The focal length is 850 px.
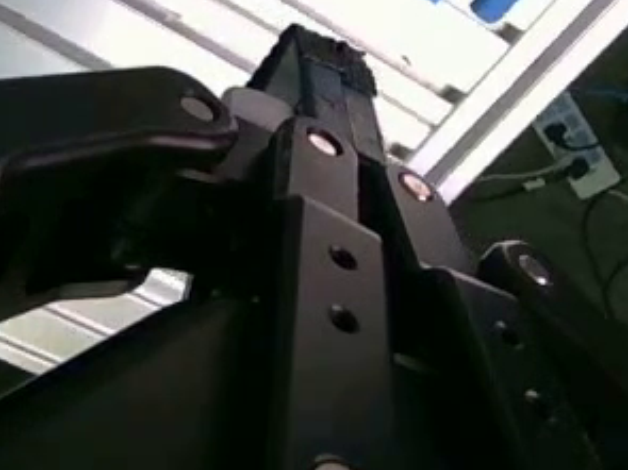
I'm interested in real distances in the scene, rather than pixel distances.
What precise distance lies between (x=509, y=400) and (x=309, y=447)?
2.7 centimetres

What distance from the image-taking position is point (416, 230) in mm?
120

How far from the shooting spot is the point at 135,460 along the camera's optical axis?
0.235ft

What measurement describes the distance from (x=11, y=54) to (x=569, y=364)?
1.097ft

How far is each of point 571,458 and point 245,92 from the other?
7.7cm

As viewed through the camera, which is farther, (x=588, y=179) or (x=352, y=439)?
(x=588, y=179)

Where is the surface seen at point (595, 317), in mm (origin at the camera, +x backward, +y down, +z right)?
(-122, 11, 39)

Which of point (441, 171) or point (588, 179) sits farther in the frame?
point (588, 179)

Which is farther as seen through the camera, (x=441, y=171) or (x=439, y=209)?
(x=441, y=171)

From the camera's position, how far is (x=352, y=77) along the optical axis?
0.162 meters

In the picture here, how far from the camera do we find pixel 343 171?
0.122 m

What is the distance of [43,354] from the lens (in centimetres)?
50.5

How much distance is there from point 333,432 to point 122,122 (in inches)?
1.90

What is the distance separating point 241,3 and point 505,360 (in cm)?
30.1

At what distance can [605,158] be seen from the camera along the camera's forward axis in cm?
141.8

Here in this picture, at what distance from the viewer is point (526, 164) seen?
56.58 inches

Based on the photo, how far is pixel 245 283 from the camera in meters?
0.108

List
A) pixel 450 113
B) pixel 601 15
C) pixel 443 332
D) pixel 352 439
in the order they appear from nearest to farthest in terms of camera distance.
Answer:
pixel 352 439
pixel 443 332
pixel 601 15
pixel 450 113

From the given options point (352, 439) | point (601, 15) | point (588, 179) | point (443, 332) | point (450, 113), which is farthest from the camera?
point (588, 179)

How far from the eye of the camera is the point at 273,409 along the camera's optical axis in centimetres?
7.4

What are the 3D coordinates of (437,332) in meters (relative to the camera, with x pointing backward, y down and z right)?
(-0.104, 0.011, 0.014)

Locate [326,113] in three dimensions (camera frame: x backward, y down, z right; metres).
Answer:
(-0.140, -0.020, 0.002)
